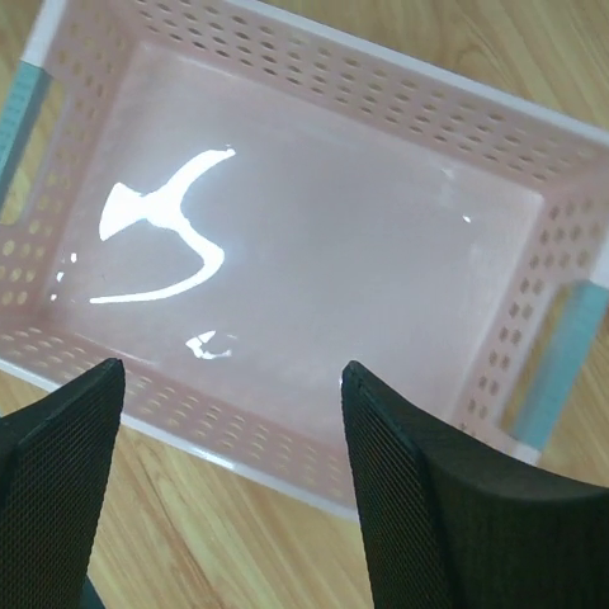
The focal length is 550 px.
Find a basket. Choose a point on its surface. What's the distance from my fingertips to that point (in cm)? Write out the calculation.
Where the fingertips would meet: pixel (230, 373), depth: about 14.9 cm
Basket: pixel (292, 208), depth: about 33.7 cm
Ahead = object depth - fingertip depth = 33.7 - 14.9 = 18.8 cm
Right of the fingertips: about 3.1 cm
Down from the fingertips: about -7.7 cm
Straight-line distance = sqrt(ahead^2 + right^2 + down^2) = sqrt(18.8^2 + 3.1^2 + (-7.7)^2) = 20.6 cm
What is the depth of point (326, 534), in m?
0.34
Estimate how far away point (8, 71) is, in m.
0.35
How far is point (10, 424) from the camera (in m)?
0.10
